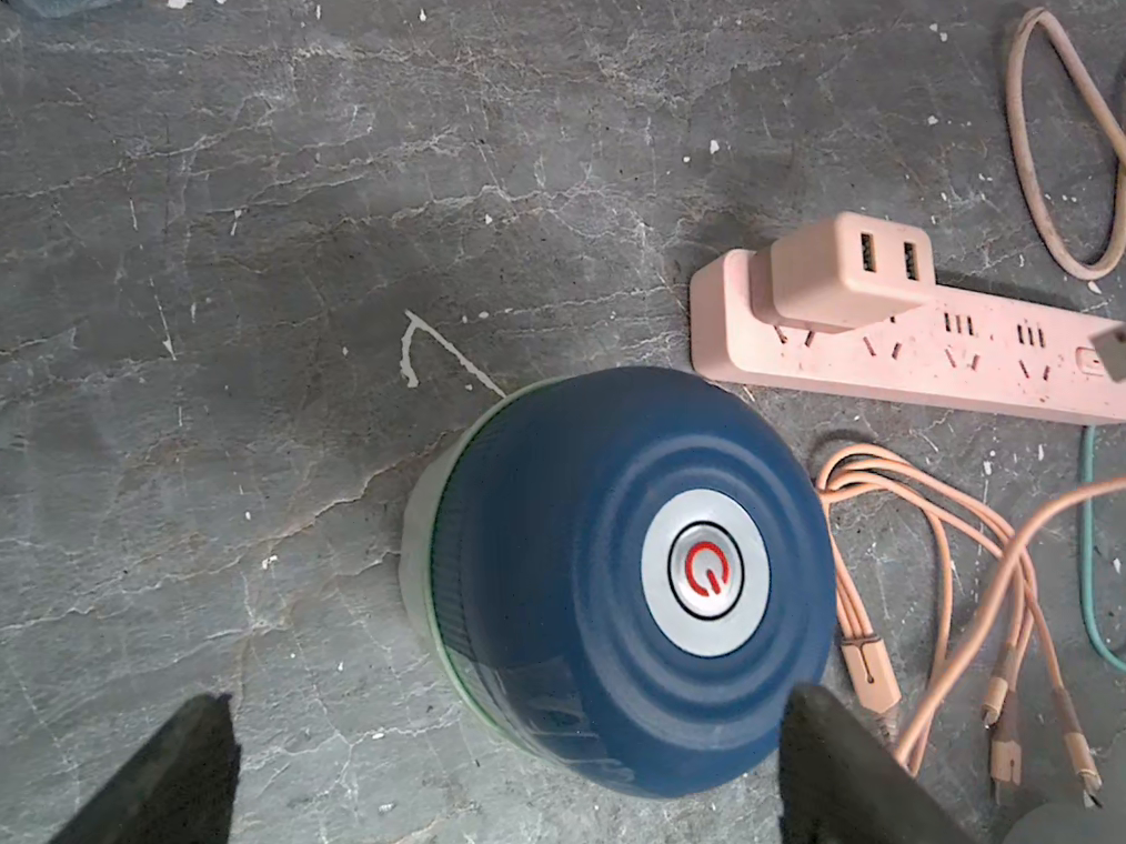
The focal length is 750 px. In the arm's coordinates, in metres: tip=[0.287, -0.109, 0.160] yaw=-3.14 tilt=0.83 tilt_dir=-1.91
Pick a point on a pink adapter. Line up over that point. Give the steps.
Pink adapter: pixel (831, 313)
Going straight down, the gripper lands at: (340, 640)
Offset right in the picture ≈ 0.150 m
Offset up in the picture ≈ 0.096 m
Picture right, in the arm's axes = (cos(yaw), sin(yaw)) = (cos(-3.14), sin(-3.14)) = (-1.000, -0.002)
Picture up, in the arm's axes = (-sin(yaw), cos(yaw)) = (0.002, -1.000)
Move = offset right · picture right + offset up · picture up = 0.150 · (-1.000, -0.002) + 0.096 · (0.002, -1.000) = (-0.150, -0.096) m
Goal = tip + move = (0.287, -0.109) + (-0.150, -0.096) = (0.137, -0.205) m
Length of the move = √((-0.150)² + (-0.096)²) = 0.178 m
Already lined up (within 0.02 m)? 0.178 ≥ 0.02, so no
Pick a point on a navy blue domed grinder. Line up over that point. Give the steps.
Navy blue domed grinder: pixel (615, 573)
Going straight down, the gripper lands at: (340, 640)
Offset right in the picture ≈ 0.034 m
Offset up in the picture ≈ 0.019 m
Picture right, in the arm's axes = (cos(yaw), sin(yaw)) = (cos(-3.14), sin(-3.14)) = (-1.000, -0.002)
Picture up, in the arm's axes = (-sin(yaw), cos(yaw)) = (0.002, -1.000)
Move = offset right · picture right + offset up · picture up = 0.034 · (-1.000, -0.002) + 0.019 · (0.002, -1.000) = (-0.034, -0.019) m
Goal = tip + move = (0.287, -0.109) + (-0.034, -0.019) = (0.253, -0.128) m
Length of the move = √((-0.034)² + (-0.019)²) = 0.039 m
Already lined up (within 0.02 m)? 0.039 ≥ 0.02, so no
